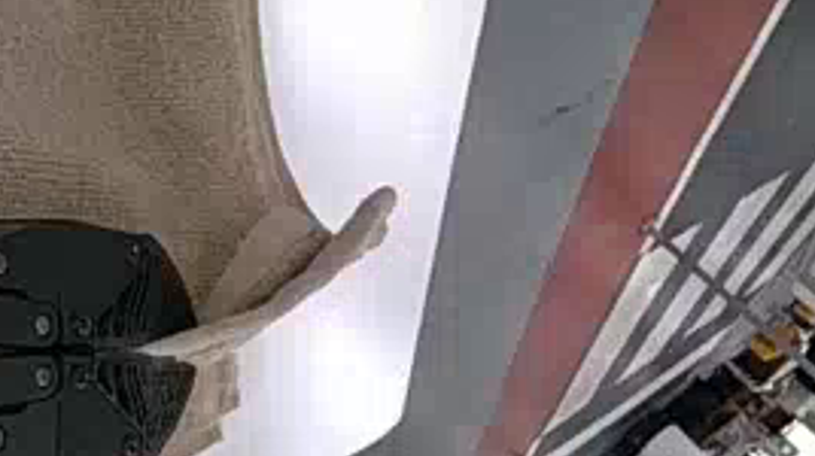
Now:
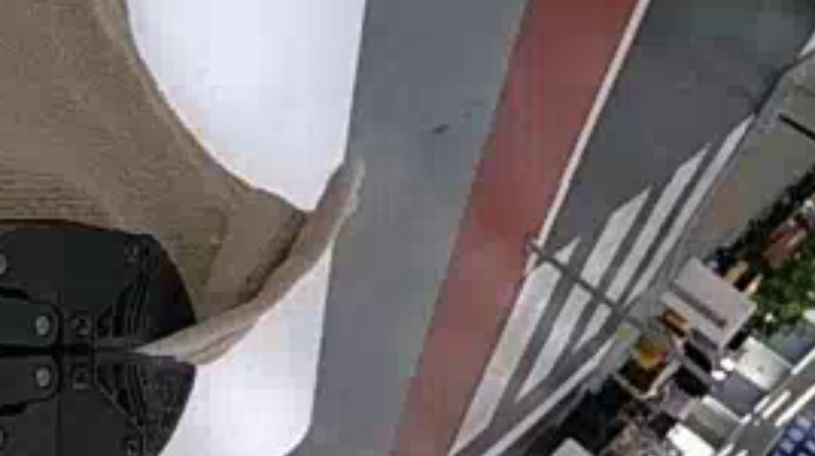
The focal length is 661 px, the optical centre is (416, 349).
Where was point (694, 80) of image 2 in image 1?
out of view
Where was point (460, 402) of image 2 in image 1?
[561, 380]
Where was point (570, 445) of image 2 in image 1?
[672, 430]
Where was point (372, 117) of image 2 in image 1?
[491, 98]
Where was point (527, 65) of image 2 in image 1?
[659, 43]
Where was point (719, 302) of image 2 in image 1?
out of view
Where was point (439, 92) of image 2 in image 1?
[562, 73]
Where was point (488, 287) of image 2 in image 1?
[598, 268]
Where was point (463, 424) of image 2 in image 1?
[562, 401]
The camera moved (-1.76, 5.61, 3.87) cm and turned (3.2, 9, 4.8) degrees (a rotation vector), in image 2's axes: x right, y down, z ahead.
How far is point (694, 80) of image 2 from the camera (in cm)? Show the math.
In image 1: out of view, so can't triangulate
Estimated depth ≈ 395.5 cm
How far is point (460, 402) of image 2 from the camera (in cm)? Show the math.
In image 1: (561, 380)
Lens distortion: small
With the camera's turn undone = (561, 380) rotated by (-3.2, -9, -4.8) degrees = (459, 408)
Shift in y = 408 - 402 = 6 px, too small to triangulate
Estimated depth ≈ 479.7 cm
